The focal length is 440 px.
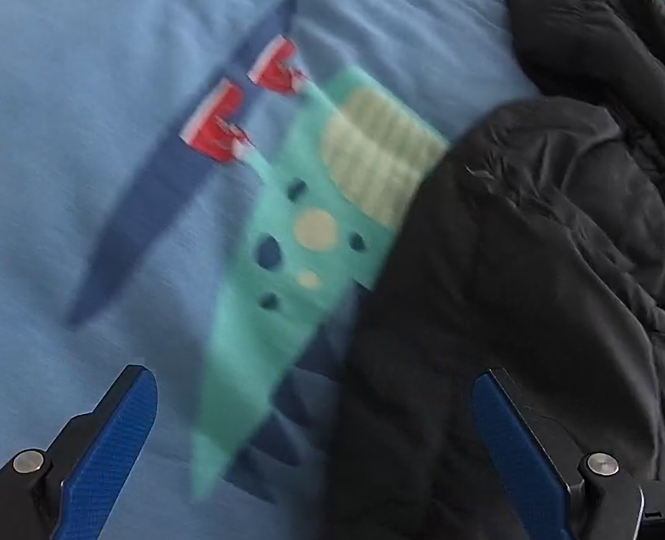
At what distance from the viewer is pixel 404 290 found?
7.35 inches

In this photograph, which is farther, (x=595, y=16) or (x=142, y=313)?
(x=595, y=16)

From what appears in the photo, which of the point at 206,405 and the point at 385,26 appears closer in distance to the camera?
the point at 206,405

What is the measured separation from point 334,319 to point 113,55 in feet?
0.58

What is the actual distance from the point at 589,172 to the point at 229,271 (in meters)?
0.21

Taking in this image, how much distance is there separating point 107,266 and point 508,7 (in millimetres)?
372

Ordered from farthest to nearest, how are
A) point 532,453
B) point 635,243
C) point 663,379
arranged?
1. point 635,243
2. point 663,379
3. point 532,453

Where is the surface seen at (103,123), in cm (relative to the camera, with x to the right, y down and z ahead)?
(-10.7, -6.8, 17.8)

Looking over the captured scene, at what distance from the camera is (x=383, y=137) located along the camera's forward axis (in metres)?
0.23

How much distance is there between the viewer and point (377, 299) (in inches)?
7.26

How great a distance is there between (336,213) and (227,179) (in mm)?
53

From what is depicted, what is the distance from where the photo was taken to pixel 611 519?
0.177 ft

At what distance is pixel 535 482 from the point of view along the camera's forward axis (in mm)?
74

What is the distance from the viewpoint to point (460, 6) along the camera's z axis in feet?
1.01

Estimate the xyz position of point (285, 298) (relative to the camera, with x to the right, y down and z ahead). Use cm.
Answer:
(-2.0, 1.2, 18.3)

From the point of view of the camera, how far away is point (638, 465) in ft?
0.47

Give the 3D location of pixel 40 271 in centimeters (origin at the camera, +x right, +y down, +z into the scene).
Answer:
(-11.5, 0.2, 14.6)

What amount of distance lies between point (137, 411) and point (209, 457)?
0.211ft

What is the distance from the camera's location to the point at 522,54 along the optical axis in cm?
30.1

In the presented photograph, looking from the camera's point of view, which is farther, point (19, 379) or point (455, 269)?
point (455, 269)

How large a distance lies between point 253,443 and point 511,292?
12.3 cm

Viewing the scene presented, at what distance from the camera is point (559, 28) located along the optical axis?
0.884 ft

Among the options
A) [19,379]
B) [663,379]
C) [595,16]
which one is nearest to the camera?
[19,379]
